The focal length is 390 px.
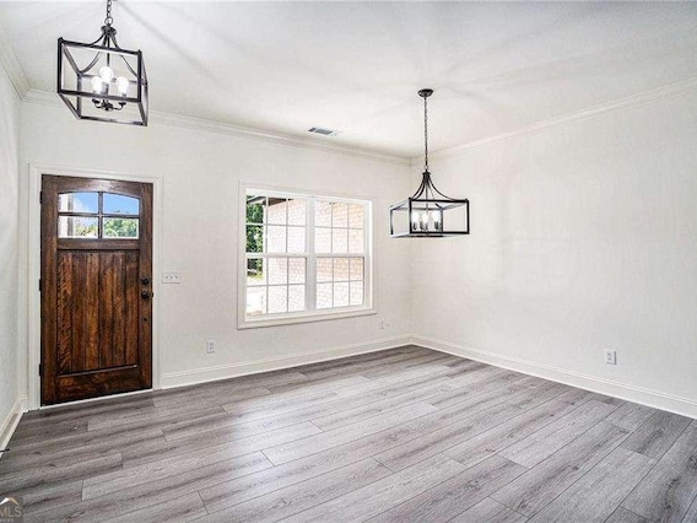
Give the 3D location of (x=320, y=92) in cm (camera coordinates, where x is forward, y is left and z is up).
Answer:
(353, 25, 152)

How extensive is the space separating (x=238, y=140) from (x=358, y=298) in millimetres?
2659

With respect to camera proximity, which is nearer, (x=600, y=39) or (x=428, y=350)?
(x=600, y=39)

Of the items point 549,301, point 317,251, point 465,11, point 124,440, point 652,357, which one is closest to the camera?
point 465,11

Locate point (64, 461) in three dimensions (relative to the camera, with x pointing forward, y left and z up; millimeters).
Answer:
(2569, 1904, -1335)

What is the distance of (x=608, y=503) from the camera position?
2231 millimetres

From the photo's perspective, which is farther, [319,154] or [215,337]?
[319,154]

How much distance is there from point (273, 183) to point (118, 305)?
2.11m

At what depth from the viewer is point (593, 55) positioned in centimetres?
294

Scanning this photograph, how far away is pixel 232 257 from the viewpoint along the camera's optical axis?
439 centimetres

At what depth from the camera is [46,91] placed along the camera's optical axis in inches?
133

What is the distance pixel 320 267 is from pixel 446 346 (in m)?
2.08

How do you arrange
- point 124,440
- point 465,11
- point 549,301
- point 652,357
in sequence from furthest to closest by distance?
point 549,301 → point 652,357 → point 124,440 → point 465,11

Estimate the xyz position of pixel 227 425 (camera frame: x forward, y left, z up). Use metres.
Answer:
(3.14, 0.98, -1.32)

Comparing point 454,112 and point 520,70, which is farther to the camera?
point 454,112

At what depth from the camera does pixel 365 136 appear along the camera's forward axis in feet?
15.9

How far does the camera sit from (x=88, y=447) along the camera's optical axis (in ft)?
9.02

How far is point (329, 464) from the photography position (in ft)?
8.50

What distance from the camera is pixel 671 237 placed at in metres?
3.51

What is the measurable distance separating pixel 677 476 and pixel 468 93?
322cm

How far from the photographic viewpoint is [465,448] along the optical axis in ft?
9.25

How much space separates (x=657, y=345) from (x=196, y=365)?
4.45 metres

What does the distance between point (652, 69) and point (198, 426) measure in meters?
4.60
